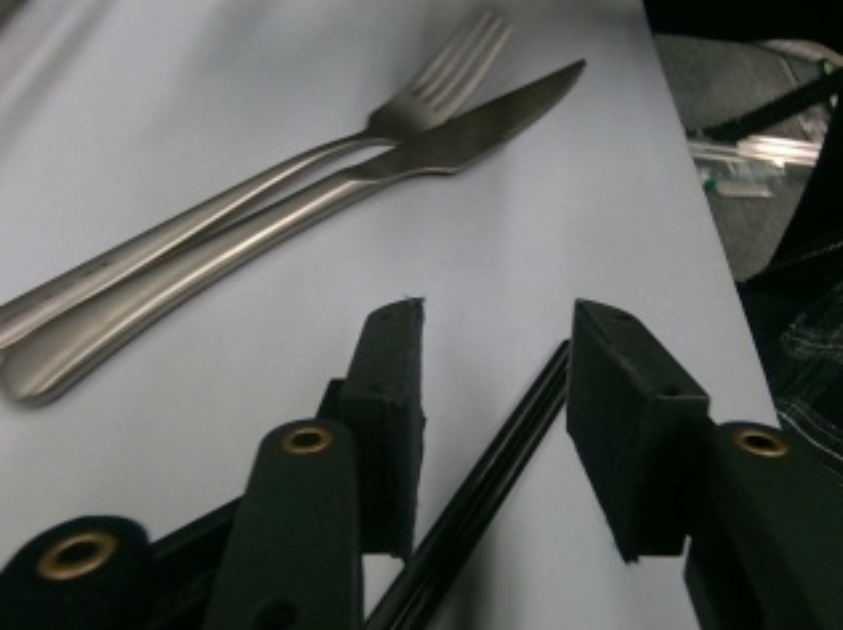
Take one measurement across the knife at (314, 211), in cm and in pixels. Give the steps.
Actual size ≈ 22.7 cm
Endpoints: (3, 387), (582, 62)
Size in the image = √((582 − 3)² + (387 − 62)²) = 664 px
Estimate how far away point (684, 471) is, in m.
0.07
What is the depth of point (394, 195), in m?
0.19
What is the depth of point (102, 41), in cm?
22.2
